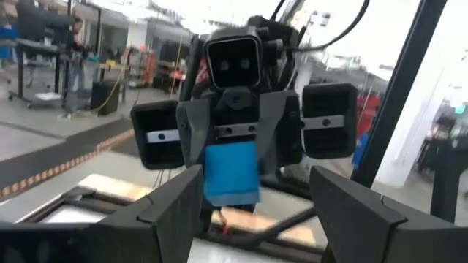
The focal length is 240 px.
> Fingertips to the small blue block at (231, 169), what's the distance? Roughly is fine. Say it as you would aloud.
twenty-one millimetres
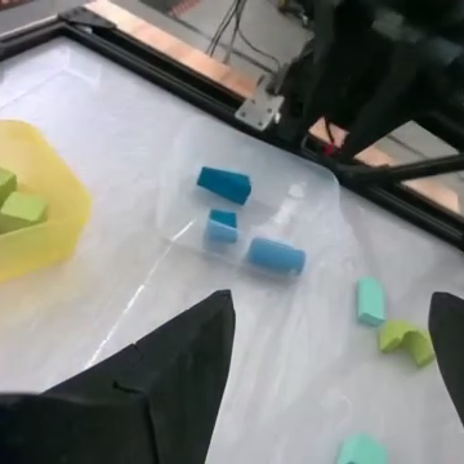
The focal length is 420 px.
> Fingertips to the small blue block at (224, 182), what's the distance? Roughly is fine. Say it as you would aloud.
four hundred twenty-six millimetres
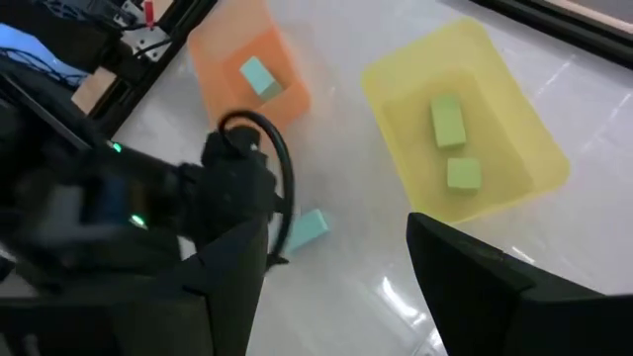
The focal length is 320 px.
> Fingertips to the yellow-green cube at (445, 103), what's the distance? Roughly is fine. Say it as you would aloud.
two hundred ninety-seven millimetres
